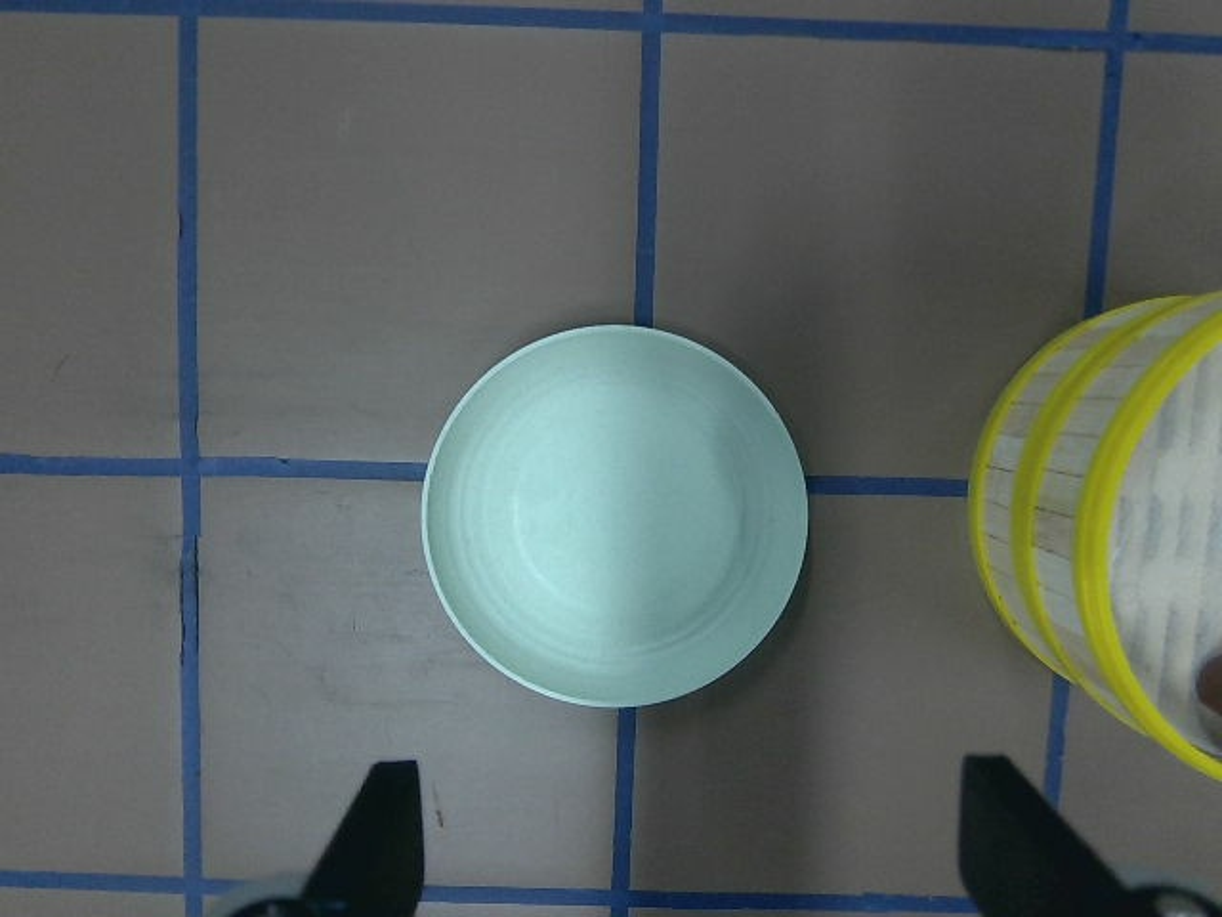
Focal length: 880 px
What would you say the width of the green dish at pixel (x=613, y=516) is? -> 7.9 in.
